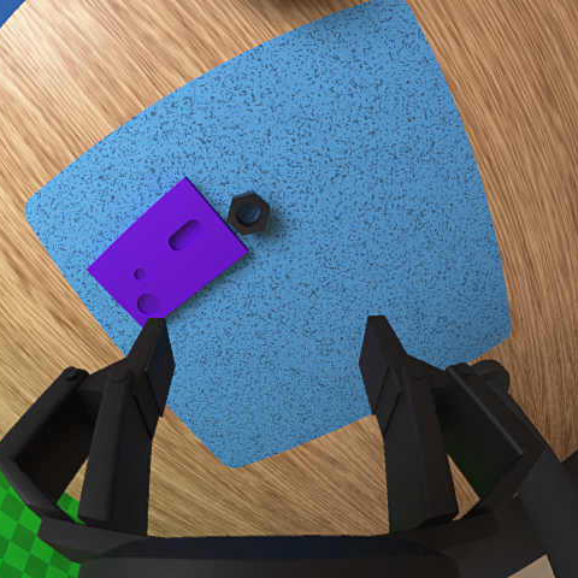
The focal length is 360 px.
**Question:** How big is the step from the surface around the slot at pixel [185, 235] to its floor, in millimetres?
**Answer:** 6

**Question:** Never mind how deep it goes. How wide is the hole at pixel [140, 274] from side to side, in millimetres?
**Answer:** 11

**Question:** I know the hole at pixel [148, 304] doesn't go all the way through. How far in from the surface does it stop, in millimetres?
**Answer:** 3

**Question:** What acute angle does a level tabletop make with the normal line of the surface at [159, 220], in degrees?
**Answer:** 90

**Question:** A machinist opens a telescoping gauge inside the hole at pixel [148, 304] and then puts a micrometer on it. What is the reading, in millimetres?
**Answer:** 23

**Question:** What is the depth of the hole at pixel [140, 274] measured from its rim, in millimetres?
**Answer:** 3

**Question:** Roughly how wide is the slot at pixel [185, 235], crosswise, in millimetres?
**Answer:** 16

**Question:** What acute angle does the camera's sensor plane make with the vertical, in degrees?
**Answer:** 65

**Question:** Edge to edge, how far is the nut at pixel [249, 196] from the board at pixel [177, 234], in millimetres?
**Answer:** 4

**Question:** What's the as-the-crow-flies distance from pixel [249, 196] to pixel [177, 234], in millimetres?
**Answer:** 73

